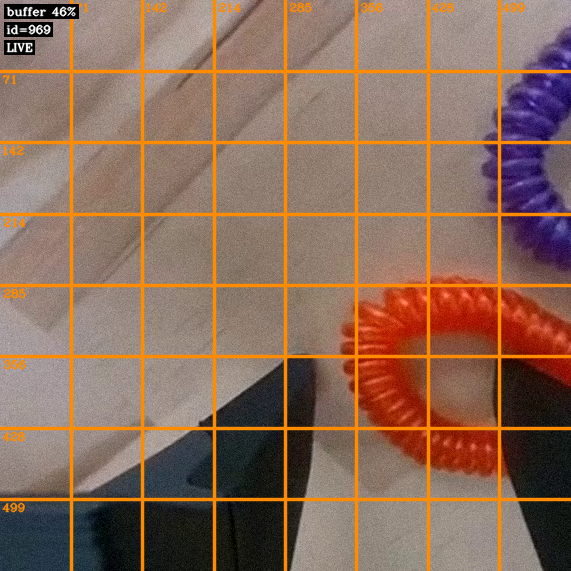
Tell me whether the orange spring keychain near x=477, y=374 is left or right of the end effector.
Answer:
right
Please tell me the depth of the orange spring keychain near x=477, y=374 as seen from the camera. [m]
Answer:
0.110
